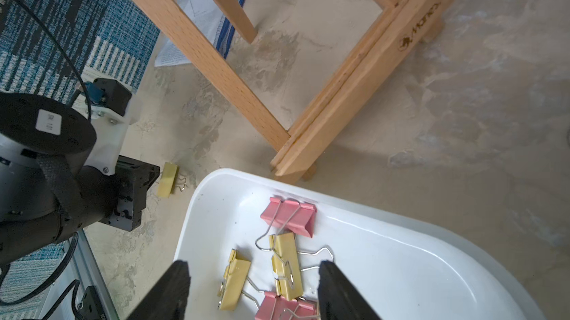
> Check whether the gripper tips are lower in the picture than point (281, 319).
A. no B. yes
A. no
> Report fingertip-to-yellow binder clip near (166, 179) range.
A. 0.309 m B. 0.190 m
A. 0.309 m
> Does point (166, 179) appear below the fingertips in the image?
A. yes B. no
B. no
